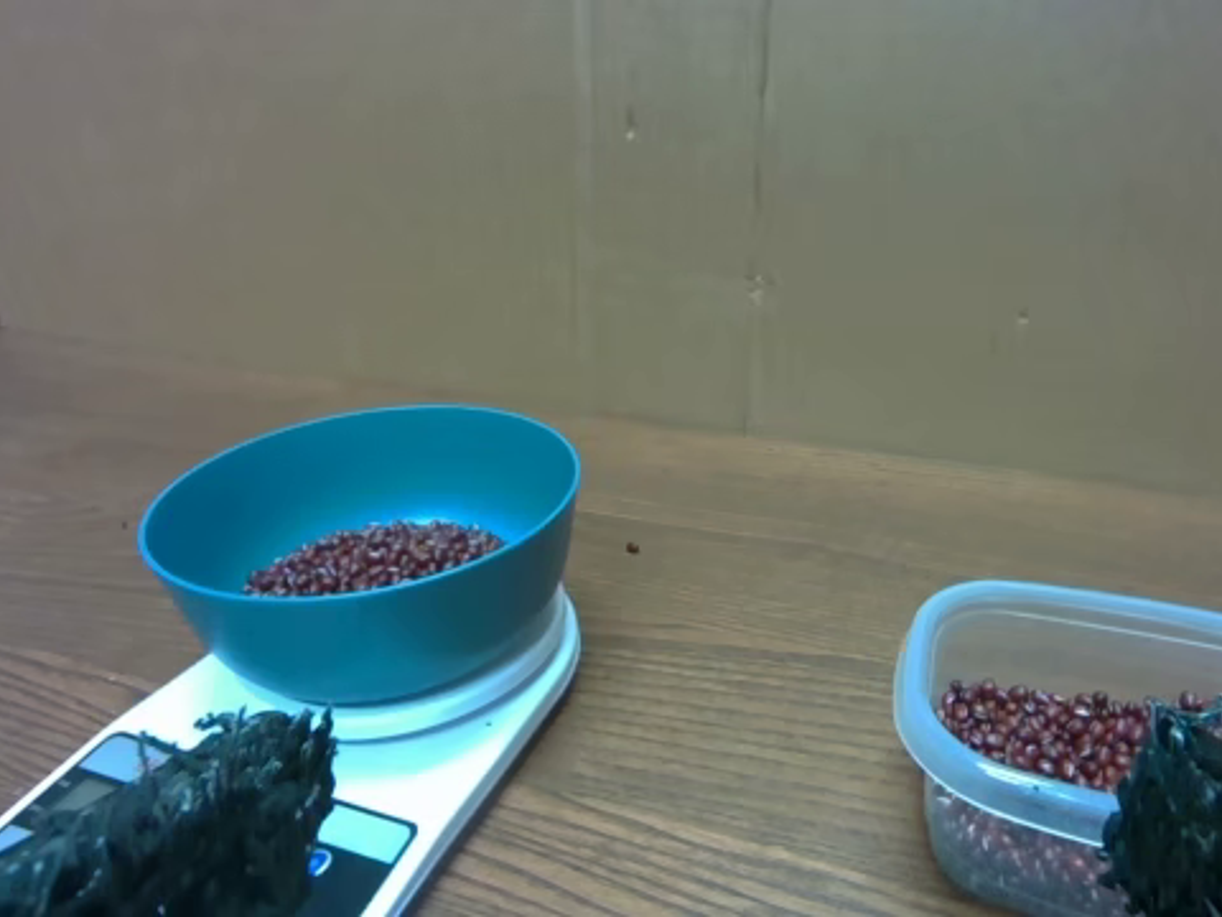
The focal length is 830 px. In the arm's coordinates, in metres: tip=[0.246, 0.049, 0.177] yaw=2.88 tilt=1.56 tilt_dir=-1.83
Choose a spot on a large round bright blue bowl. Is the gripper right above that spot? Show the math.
Large round bright blue bowl: pixel (474, 467)
Spot straight below the gripper: below the picture
Gap right in the picture ≈ -0.130 m
Gap up in the picture ≈ 0.297 m
Picture right, in the arm's axes = (cos(yaw), sin(yaw)) = (cos(2.88), sin(2.88)) = (-0.966, 0.259)
Picture up, in the arm's axes = (-sin(yaw), cos(yaw)) = (-0.259, -0.966)
Move = gap right × picture right + gap up × picture up = -0.130 × (-0.966, 0.259) + 0.297 × (-0.259, -0.966) = (0.049, -0.321) m
Goal = tip + move = (0.246, 0.049) + (0.049, -0.321) = (0.295, -0.272) m
Length of the move = √(0.049² + (-0.321)²) = 0.325 m
Lined up (within 0.02 m)? 0.325 ≥ 0.02, so no
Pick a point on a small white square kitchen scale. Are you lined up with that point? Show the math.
Small white square kitchen scale: pixel (428, 750)
Spot straight below the gripper: below the picture
Gap right in the picture ≈ -0.113 m
Gap up in the picture ≈ 0.161 m
Picture right, in the arm's axes = (cos(yaw), sin(yaw)) = (cos(2.88), sin(2.88)) = (-0.966, 0.259)
Picture up, in the arm's axes = (-sin(yaw), cos(yaw)) = (-0.259, -0.966)
Move = gap right × picture right + gap up × picture up = -0.113 × (-0.966, 0.259) + 0.161 × (-0.259, -0.966) = (0.067, -0.185) m
Goal = tip + move = (0.246, 0.049) + (0.067, -0.185) = (0.313, -0.136) m
Length of the move = √(0.067² + (-0.185)²) = 0.197 m
Lined up (within 0.02 m)? 0.197 ≥ 0.02, so no
